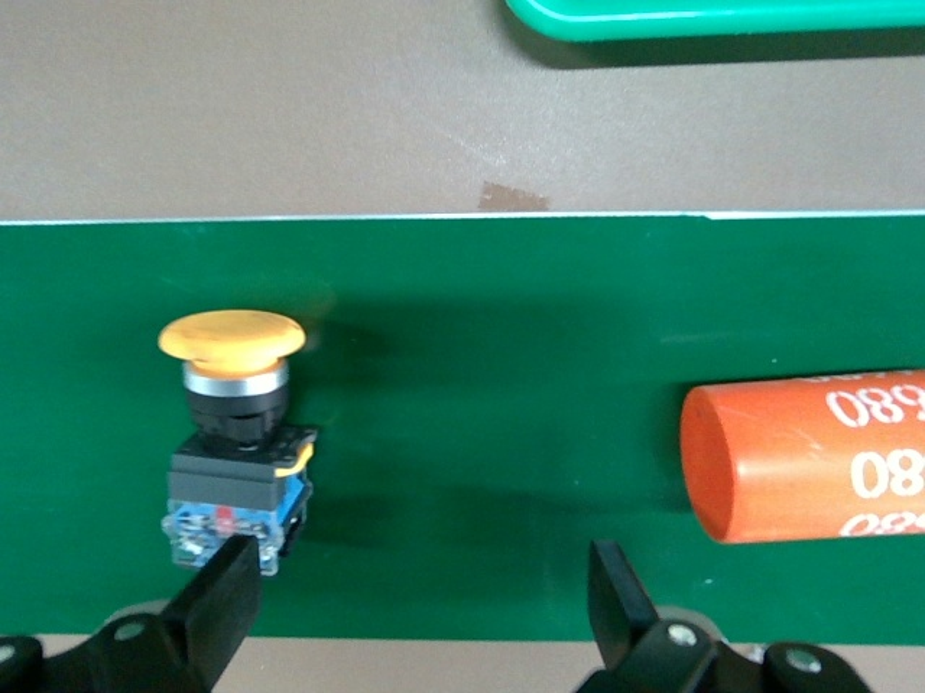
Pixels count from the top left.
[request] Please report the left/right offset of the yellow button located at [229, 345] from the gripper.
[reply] left: 5.6 centimeters
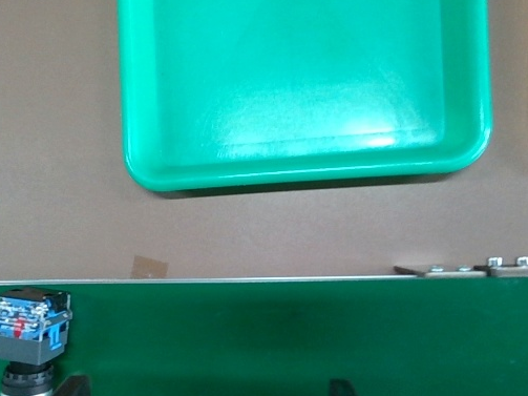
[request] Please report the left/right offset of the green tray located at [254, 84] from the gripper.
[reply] right: 2.3 centimeters
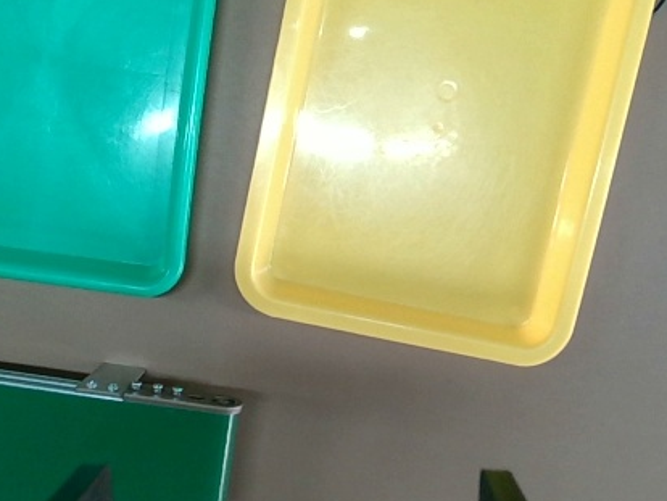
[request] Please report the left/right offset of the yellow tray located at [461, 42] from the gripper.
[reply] right: 10.6 centimeters
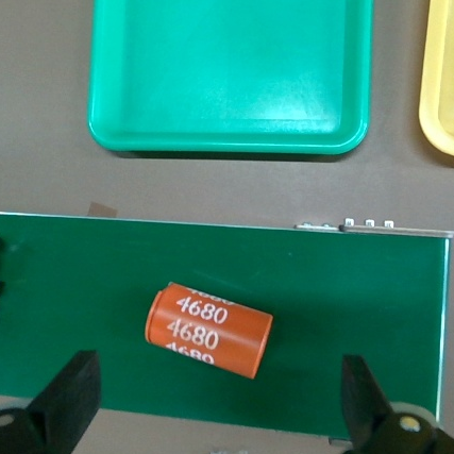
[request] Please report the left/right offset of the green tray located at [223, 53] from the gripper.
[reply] left: 1.3 centimeters
